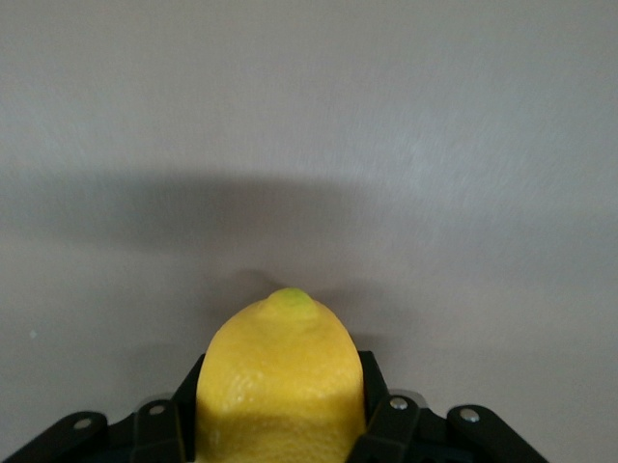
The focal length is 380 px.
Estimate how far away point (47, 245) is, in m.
0.167
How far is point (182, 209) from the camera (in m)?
0.164
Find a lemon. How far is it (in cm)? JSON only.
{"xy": [280, 385], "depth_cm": 11.3}
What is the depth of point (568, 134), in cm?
15.7
